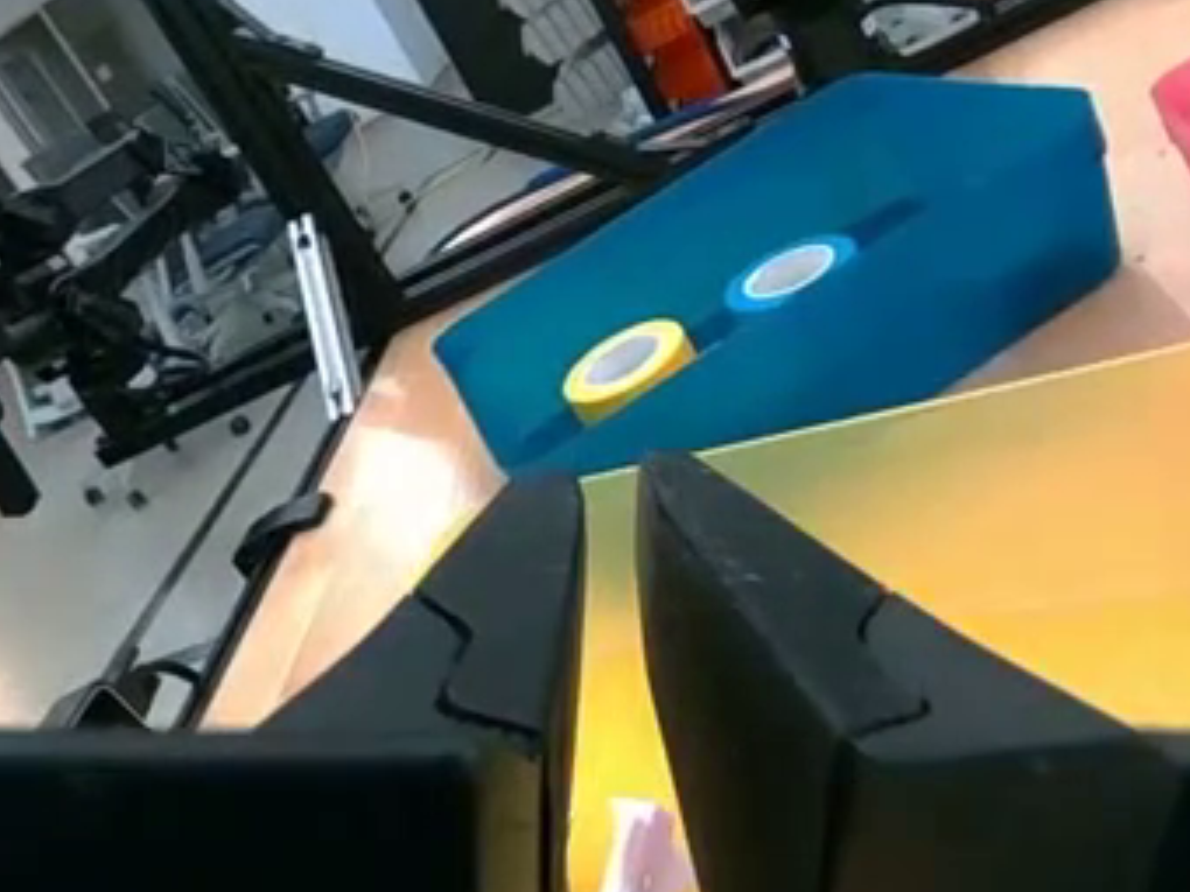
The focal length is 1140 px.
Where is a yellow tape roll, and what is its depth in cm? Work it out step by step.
Pixel: (638, 348)
Opposite edges: (568, 404), (682, 328)
Span in the image = sqrt((682 - 568)^2 + (404 - 328)^2) = 137 px
Real span: about 6.1 cm
Depth = focal length * real span / span in the image = 1140 * 6.1 / 137 = 50.8 cm
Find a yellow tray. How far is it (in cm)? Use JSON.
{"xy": [1135, 508], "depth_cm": 28.5}
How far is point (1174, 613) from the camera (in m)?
0.28
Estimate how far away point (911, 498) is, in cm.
31.2
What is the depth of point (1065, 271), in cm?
42.2
